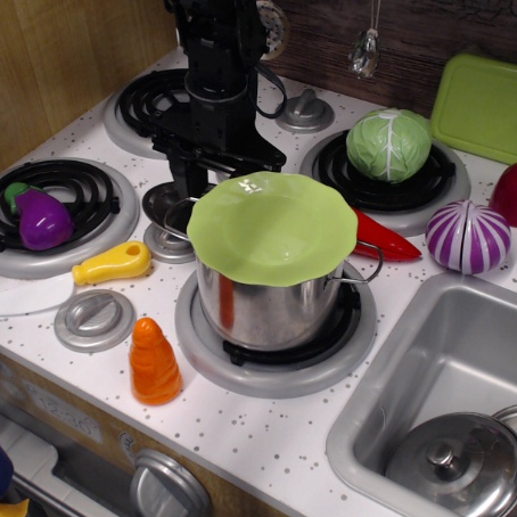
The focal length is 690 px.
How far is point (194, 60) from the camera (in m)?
0.422
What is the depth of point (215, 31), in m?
0.417
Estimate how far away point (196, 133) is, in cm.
46.7
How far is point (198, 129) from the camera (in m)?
0.463
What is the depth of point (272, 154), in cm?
46.8
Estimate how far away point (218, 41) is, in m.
0.411
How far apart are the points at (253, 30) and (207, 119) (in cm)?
6.7
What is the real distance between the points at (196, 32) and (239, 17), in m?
0.040
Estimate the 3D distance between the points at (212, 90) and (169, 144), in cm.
7.6
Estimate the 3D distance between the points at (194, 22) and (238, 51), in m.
0.042
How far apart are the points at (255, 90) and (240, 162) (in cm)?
5.0
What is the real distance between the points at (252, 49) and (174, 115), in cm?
9.2
